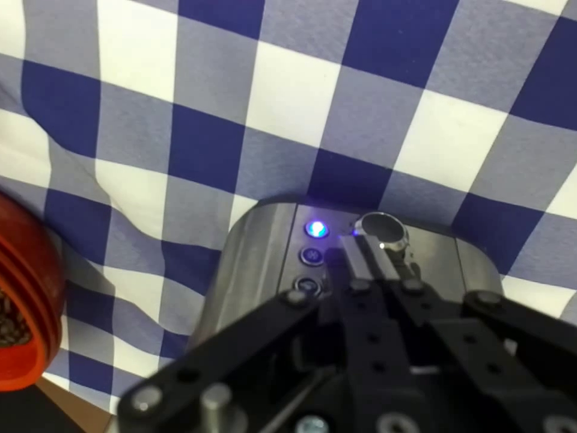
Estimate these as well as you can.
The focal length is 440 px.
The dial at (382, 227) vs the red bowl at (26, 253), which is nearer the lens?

the dial

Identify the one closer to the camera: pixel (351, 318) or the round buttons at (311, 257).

pixel (351, 318)

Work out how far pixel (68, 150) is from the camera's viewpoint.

approximately 10.1 inches

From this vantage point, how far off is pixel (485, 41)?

approximately 7.7 inches

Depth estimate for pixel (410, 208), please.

approximately 9.7 inches

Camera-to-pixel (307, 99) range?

approximately 8.8 inches

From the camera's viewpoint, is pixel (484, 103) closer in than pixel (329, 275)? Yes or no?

no

